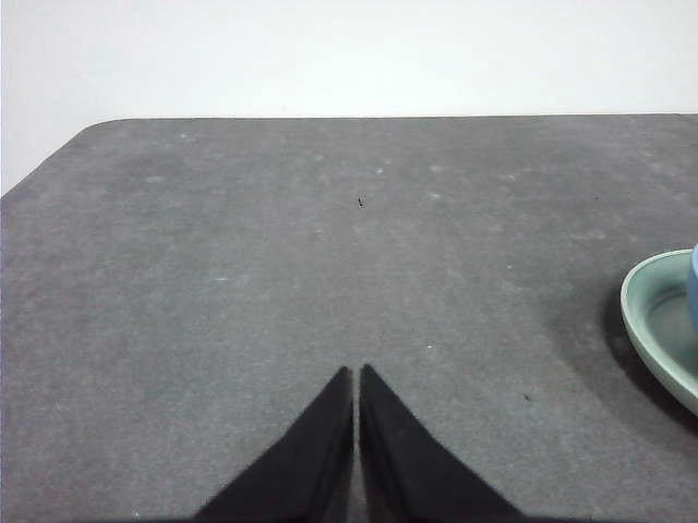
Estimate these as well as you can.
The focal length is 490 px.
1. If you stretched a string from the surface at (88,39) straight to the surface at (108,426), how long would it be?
55.8 centimeters
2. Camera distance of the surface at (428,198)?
48.9 centimeters
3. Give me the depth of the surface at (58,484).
22.6 centimeters
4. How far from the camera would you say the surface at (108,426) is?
25.3 centimeters
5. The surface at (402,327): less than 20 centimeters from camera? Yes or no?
no
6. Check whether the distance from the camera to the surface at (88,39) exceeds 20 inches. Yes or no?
yes
